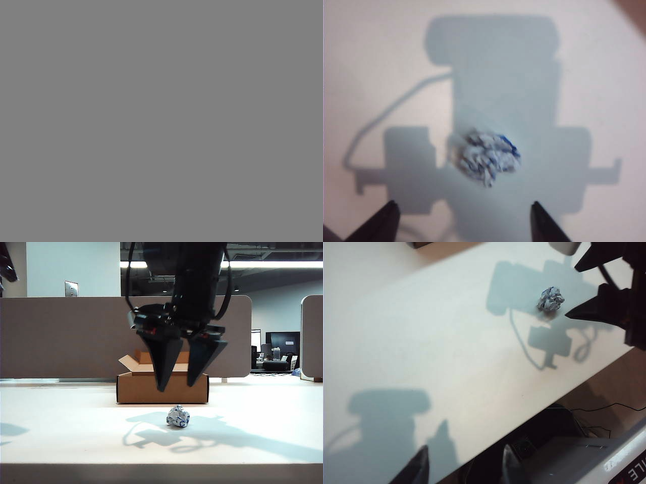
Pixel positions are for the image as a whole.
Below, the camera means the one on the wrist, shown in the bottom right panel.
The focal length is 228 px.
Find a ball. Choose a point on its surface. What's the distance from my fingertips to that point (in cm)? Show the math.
Where the fingertips would meet: pixel (466, 455), depth ~ 9.5 cm
Ball: pixel (551, 298), depth ~ 32.8 cm
Forward = object depth - fingertip depth = 32.8 - 9.5 = 23.3 cm
Right of the fingertips ~ 9.9 cm
Down from the fingertips ~ -13.1 cm
Total distance = sqrt(forward**2 + right**2 + down**2) = sqrt(23.3**2 + 9.9**2 + (-13.1)**2) = 28.5 cm
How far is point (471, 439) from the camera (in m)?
0.291
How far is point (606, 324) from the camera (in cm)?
35.8
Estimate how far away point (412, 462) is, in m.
0.084
